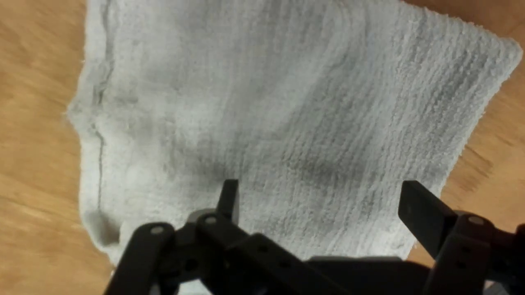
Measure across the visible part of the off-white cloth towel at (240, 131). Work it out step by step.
Physical size ≈ 19.9 cm
Edge pixels: (77, 131), (471, 131)
Apparent size = 471 - 77 = 394 px
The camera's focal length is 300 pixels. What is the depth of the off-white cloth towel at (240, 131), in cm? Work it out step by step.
Depth = focal length * physical size / apparent size = 300 * 19.9 / 394 = 15.2 cm
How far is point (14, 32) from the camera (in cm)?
13.1
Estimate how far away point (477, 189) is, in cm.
20.3
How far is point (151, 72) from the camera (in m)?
0.135
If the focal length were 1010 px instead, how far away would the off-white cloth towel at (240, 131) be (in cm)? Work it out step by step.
Depth = focal length * physical size / apparent size = 1010 * 19.9 / 394 = 51.0 cm
